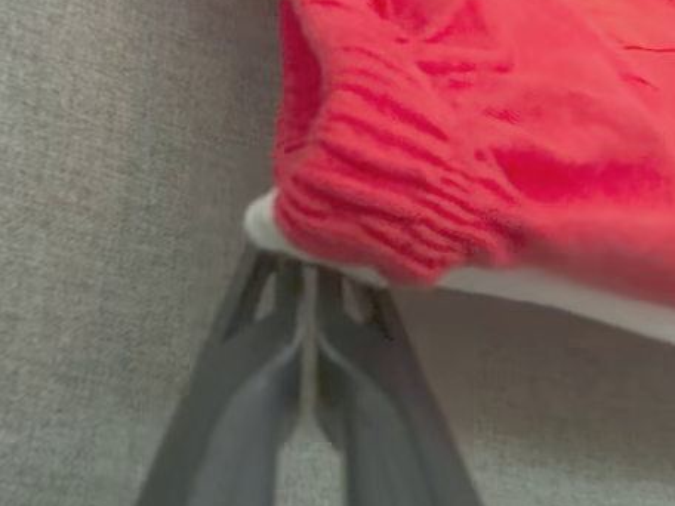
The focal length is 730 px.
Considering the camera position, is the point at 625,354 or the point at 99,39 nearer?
the point at 99,39

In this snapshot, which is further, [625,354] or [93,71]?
[625,354]

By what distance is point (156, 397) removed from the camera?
13.5cm

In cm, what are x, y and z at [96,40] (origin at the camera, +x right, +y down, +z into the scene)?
(-5.2, -4.6, 15.0)

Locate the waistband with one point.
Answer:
[358, 219]

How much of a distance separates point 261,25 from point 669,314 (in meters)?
0.112

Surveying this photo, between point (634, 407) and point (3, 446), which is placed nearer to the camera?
point (3, 446)

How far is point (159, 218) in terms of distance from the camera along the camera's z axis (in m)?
0.145

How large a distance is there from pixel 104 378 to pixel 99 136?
0.048 meters

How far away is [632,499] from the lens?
19.3cm

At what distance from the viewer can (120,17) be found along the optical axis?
155 millimetres

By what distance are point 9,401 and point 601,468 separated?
14.2 centimetres

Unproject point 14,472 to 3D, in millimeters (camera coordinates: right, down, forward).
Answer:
(-54, 37, 121)

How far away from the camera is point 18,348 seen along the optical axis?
124 mm

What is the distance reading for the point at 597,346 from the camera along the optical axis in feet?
0.658

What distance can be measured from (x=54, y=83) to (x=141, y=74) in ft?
0.064

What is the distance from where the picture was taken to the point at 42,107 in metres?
0.139

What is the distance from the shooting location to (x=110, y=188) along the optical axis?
141 mm
